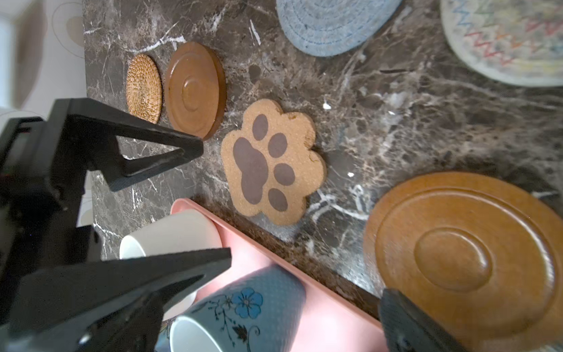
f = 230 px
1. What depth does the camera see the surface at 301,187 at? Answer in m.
0.209
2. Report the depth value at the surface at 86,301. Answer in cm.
7.8
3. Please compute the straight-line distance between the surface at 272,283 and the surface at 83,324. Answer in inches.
5.7
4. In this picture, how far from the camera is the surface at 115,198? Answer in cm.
47.1
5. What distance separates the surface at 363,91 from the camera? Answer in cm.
17.6
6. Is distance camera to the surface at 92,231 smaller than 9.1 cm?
no
